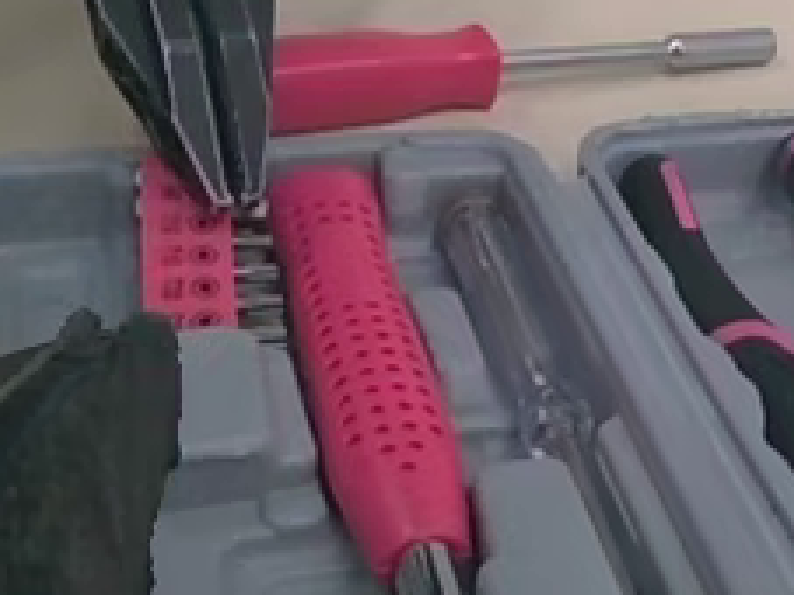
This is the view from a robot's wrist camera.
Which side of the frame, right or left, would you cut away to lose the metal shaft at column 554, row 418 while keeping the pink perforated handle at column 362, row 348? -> Right.
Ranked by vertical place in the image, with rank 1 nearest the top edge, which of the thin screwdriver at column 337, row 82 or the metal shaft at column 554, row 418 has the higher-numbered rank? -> The metal shaft.
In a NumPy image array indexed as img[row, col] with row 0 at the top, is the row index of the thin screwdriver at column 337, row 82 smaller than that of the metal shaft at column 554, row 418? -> Yes.
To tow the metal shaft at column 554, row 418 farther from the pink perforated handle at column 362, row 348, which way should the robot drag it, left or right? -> Right.
